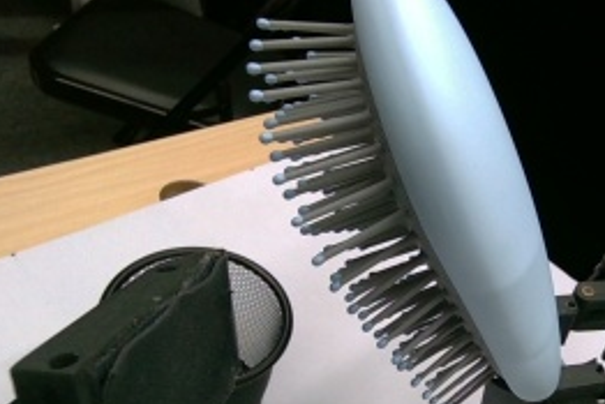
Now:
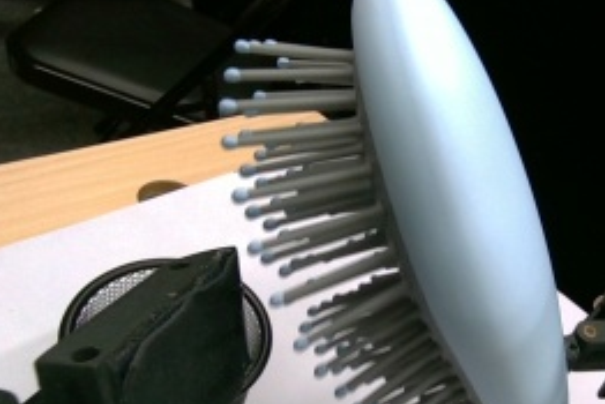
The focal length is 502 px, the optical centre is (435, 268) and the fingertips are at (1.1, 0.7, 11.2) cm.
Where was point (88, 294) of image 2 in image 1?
[123, 277]
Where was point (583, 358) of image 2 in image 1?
[582, 317]
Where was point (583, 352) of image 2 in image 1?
[581, 310]
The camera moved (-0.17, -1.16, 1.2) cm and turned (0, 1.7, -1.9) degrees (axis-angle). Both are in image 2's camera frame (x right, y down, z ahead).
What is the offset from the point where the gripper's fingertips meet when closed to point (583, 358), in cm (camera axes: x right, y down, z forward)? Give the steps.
Same point in image 1: (582, 317)
Lens distortion: small
Corrected for the turn = (582, 317) rotated by (0, -1.7, 1.9) degrees = (564, 321)
Parallax in y = 321 - 358 = -37 px
Pixels from centre = 321 - 268 = 53 px
Depth = (focal length · move down - pixels from centre · move ahead) / parallax = (502 · (-1.16) - 53 · 1.2) / (-37) = (-582.32 - 63.6) / (-37) = -645.92 / (-37) = 17.5 cm
Right of the camera = (x - centre x) · depth / focal length = (583 - 435) · 17.5 / 502 = 5.2 cm
Down from the camera = (y - centre y) · depth / focal length = (358 - 268) · 17.5 / 502 = 3.1 cm
From the fingertips = (right, down, depth) - fingertips = (5.2, 3.1, 17.5) - (1.1, 0.7, 11.2) = (4.1, 2.4, 6.3) cm
If I closed now, would that point be between the fingertips? no
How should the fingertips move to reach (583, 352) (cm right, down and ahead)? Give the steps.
Same point in image 1: (581, 310)
Lens distortion: small
Corrected for the turn = (581, 310) rotated by (0, -1.7, 1.9) degrees = (564, 314)
Parallax in y = 314 - 352 = -38 px
Pixels from centre = 314 - 268 = 46 px
Depth = (focal length · move down - pixels from centre · move ahead) / parallax = (502 · (-1.16) - 46 · 1.2) / (-38) = (-582.32 - 55.2) / (-38) = -637.52 / (-38) = 16.8 cm
Right of the camera = (x - centre x) · depth / focal length = (583 - 435) · 16.8 / 502 = 5.0 cm
Down from the camera = (y - centre y) · depth / focal length = (352 - 268) · 16.8 / 502 = 2.8 cm
From the fingertips = (right, down, depth) - fingertips = (5.0, 2.8, 16.8) - (1.1, 0.7, 11.2) = (3.9, 2.1, 5.6) cm
If I closed now, would that point be between the fingertips? no
